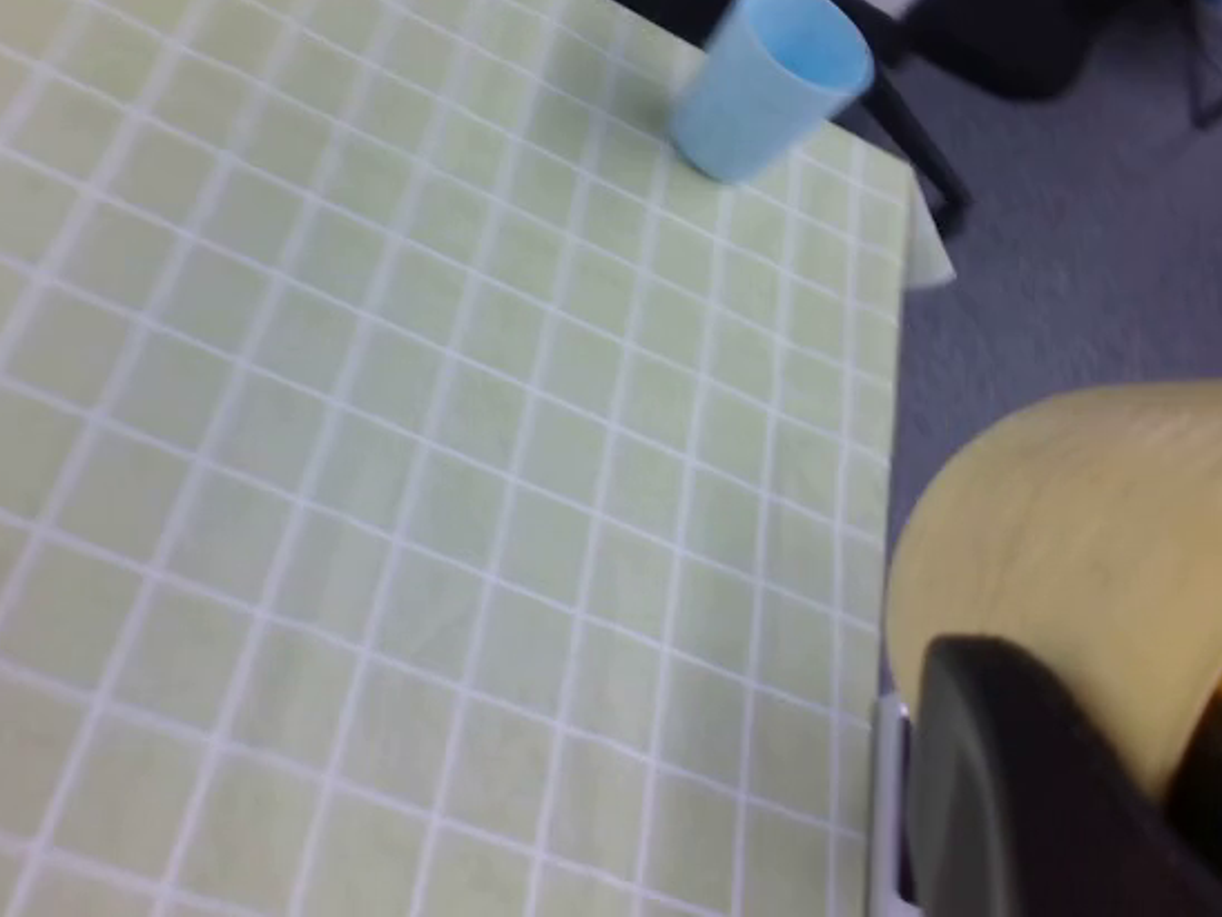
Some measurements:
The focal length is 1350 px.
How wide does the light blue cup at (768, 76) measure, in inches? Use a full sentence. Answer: The real-world width of the light blue cup at (768, 76) is close to 3.0 in.
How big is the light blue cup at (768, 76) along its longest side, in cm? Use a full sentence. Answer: The span of the light blue cup at (768, 76) along its longest direction is 11.6 cm.
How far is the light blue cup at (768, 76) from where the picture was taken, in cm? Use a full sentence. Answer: Relative to the camera, the light blue cup at (768, 76) sits at a depth of 71.7 cm.
